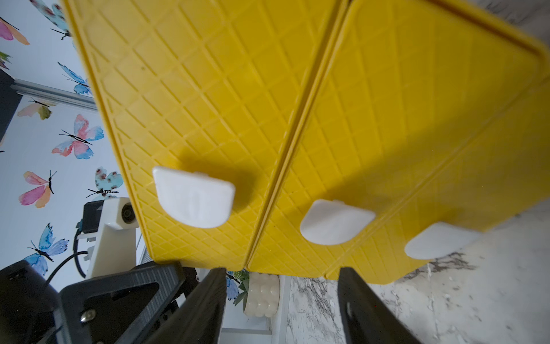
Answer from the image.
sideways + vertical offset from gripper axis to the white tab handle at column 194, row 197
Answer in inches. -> 1.5 in left / 1.5 in up
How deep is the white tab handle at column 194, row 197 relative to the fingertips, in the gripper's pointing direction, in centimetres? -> About 1.1 cm
